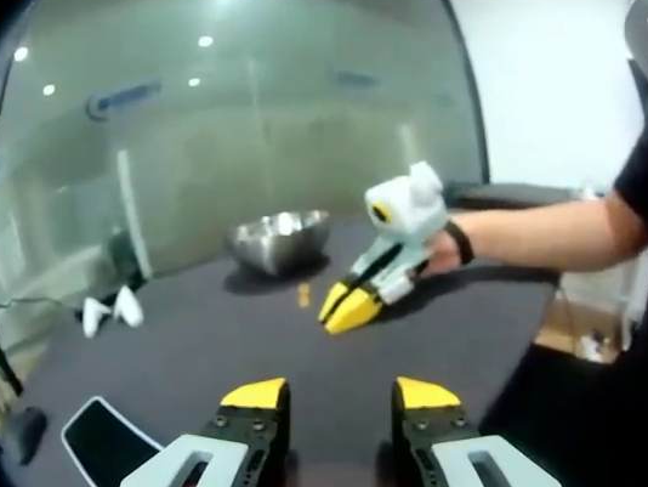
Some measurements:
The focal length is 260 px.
Estimate the camera's range to the outstretched forearm located at (x=540, y=233). I need it in cm.
24.2 cm.
Estimate the camera's range to the spot at pixel (x=285, y=128). I need it in cm.
76.0 cm.
Estimate the camera's range to the spot at pixel (x=507, y=301). I need it in cm.
24.7 cm.
Estimate the camera's range to the spot at pixel (x=322, y=447). I need it in cm.
13.5 cm.
Estimate the camera's range to the spot at pixel (x=456, y=68). I need it in cm.
114.1 cm.
